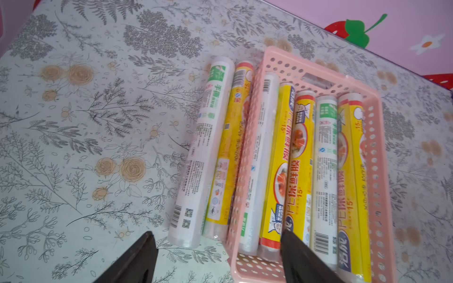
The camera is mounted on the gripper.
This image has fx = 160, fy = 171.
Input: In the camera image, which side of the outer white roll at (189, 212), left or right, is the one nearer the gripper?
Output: right
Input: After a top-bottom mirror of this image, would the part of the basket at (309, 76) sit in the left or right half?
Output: right
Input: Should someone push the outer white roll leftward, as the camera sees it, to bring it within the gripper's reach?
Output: no
